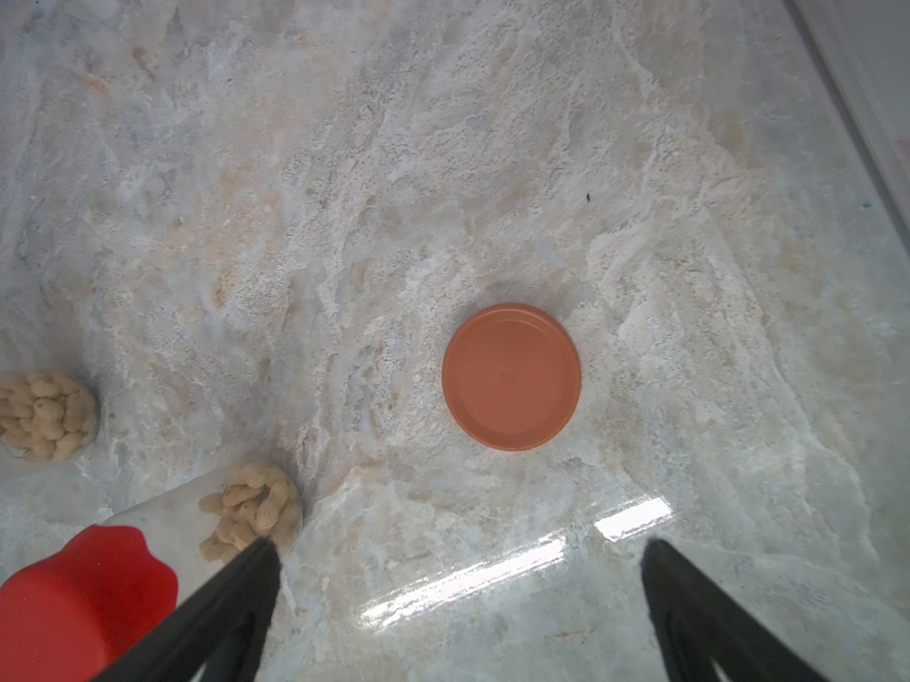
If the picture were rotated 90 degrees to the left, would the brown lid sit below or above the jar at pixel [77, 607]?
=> above
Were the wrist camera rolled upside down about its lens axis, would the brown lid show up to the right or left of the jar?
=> left
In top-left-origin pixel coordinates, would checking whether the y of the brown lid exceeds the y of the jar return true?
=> no
